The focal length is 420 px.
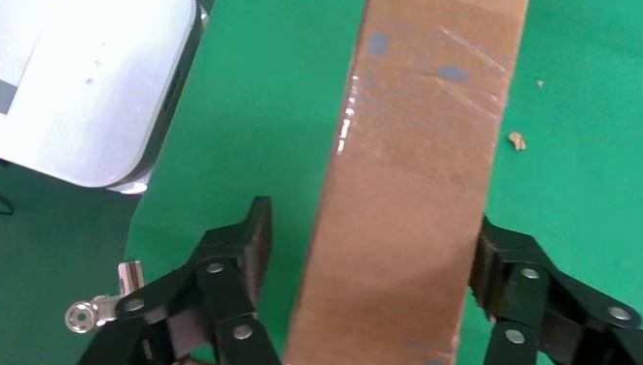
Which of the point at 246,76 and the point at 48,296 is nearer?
the point at 246,76

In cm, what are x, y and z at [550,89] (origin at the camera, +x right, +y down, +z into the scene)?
(20.8, -8.4, 37.5)

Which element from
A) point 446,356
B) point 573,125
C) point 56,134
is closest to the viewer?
point 446,356

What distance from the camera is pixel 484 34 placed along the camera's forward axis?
0.129 meters

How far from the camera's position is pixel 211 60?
40.4 cm

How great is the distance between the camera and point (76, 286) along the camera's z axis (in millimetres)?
1158

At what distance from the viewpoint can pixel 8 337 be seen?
1.159 meters

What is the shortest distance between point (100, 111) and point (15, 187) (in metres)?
0.543

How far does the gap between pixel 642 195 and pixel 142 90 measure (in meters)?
0.856

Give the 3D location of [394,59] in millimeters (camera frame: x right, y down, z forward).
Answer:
(22, -38, 130)

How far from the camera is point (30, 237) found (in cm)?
118.8

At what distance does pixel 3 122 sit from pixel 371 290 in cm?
103.5

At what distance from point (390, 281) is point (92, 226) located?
1.235 m

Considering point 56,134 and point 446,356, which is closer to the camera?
point 446,356

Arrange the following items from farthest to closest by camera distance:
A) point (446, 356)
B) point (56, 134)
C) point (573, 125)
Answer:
point (56, 134), point (573, 125), point (446, 356)

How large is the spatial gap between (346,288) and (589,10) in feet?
1.304

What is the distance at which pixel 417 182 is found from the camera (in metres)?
0.127

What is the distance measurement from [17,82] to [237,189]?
796 mm

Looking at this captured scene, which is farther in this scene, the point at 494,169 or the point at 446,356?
the point at 494,169

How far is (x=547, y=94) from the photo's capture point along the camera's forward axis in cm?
37.4

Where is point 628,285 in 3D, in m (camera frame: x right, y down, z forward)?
(0.263, 0.088, 0.345)

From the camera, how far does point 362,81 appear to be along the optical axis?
0.426 feet

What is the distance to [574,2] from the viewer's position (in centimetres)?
38.2
